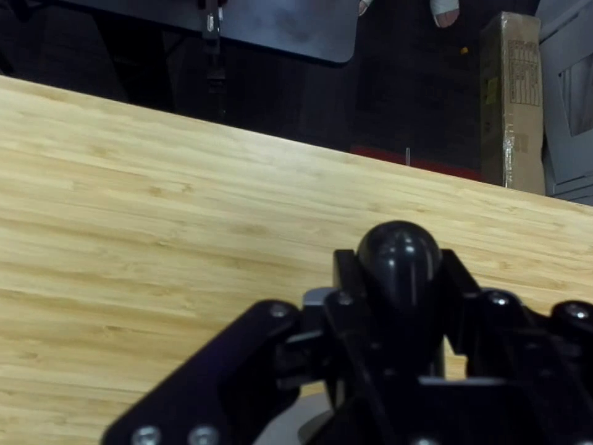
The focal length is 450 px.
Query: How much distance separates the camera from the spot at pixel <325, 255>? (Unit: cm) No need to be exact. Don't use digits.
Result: thirty-five centimetres
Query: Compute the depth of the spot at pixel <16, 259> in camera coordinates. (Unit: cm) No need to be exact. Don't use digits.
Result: thirty-one centimetres
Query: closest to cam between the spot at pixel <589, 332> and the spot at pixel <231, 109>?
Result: the spot at pixel <589, 332>
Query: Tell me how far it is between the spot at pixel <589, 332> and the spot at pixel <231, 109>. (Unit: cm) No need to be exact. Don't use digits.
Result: one hundred thirty-four centimetres
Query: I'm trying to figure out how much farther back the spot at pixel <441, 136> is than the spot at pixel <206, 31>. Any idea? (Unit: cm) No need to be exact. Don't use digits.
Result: ninety-nine centimetres
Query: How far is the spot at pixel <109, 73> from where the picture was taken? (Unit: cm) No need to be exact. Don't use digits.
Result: one hundred thirty-two centimetres
